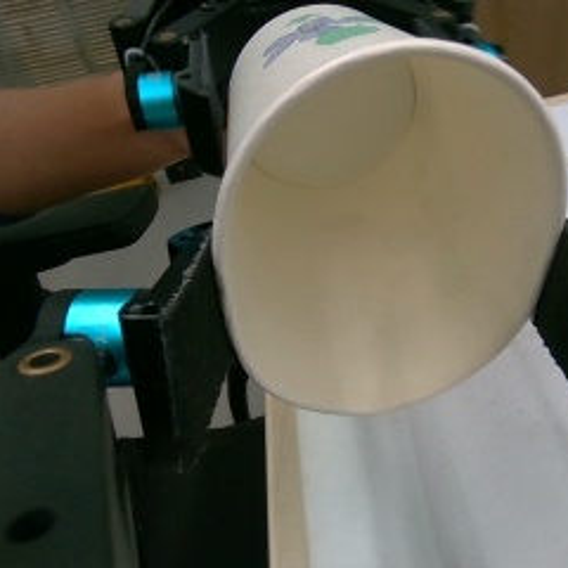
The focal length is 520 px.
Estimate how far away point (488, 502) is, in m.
0.19
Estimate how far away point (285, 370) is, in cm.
9.8
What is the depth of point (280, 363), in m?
0.10
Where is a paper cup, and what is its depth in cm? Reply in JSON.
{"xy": [394, 192], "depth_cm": 14.5}
